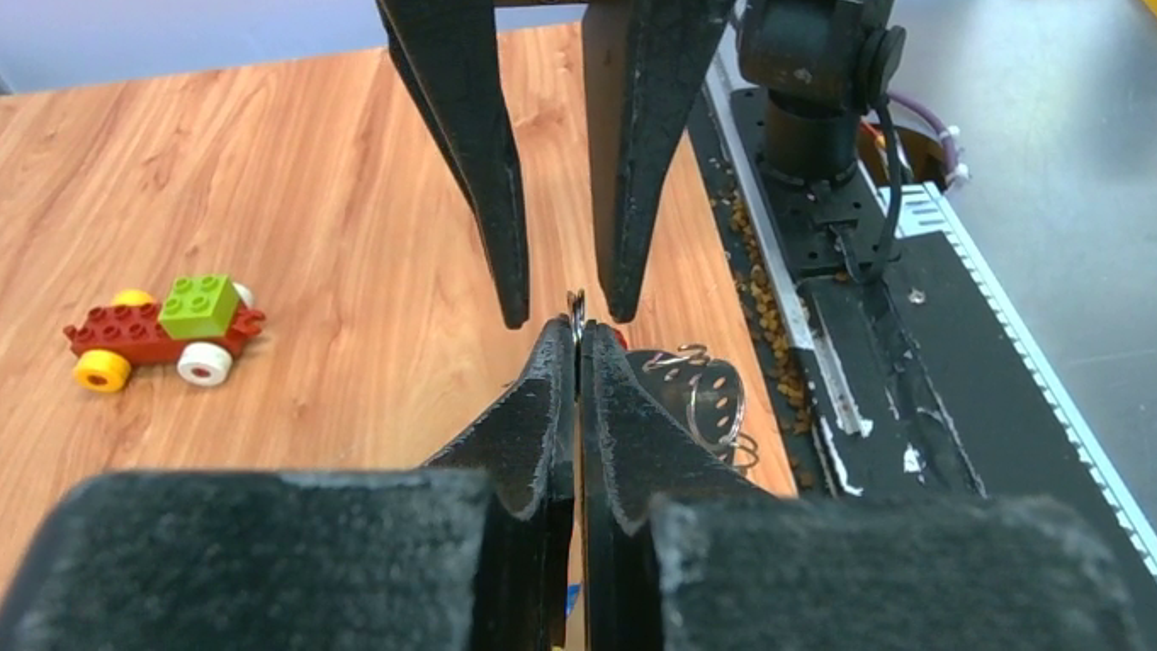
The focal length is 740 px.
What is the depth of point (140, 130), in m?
0.641
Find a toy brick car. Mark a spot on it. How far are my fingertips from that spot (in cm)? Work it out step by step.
Where the fingertips would meet: at (580, 335), depth ≈ 14.9 cm
Toy brick car: at (191, 332), depth ≈ 42.0 cm
Ahead = object depth - fingertip depth = 42.0 - 14.9 = 27.1 cm
Right of the fingertips ≈ -22.7 cm
Down from the fingertips ≈ 3.0 cm
Straight-line distance = √(ahead² + right² + down²) = √(27.1² + (-22.7)² + 3.0²) = 35.5 cm
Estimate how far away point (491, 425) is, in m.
0.092
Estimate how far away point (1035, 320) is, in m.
0.415
